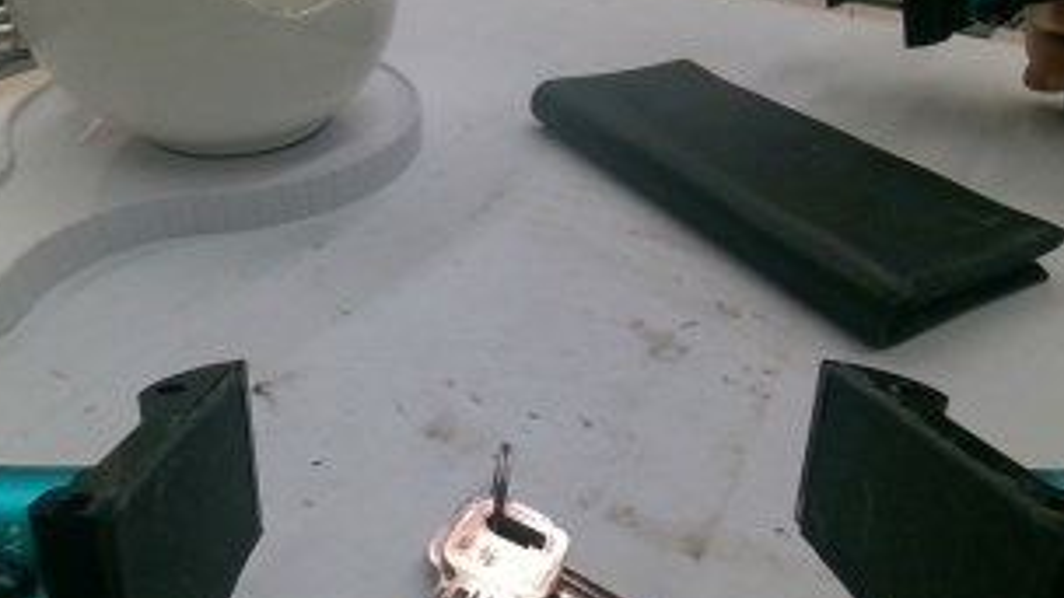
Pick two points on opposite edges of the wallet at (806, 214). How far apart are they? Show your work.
True size ≈ 18.9 cm
Edge pixels: (538, 94), (991, 298)
Apparent size = √((991 − 538)² + (298 − 94)²) = 497 px
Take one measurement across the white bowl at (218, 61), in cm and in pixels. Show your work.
True size ≈ 11.3 cm
Edge pixels: (40, 66), (376, 66)
Apparent size = 376 − 40 = 336 px
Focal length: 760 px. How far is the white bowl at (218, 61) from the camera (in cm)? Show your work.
Distance from the camera = focal length × true size ÷ apparent size = 760 × 11.3 ÷ 336 = 25.6 cm
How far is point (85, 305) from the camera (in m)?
0.235
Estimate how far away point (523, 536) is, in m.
0.171
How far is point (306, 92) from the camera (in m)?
0.264
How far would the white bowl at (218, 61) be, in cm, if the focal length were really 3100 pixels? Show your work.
Distance from the camera = focal length × true size ÷ apparent size = 3100 × 11.3 ÷ 336 = 104.3 cm
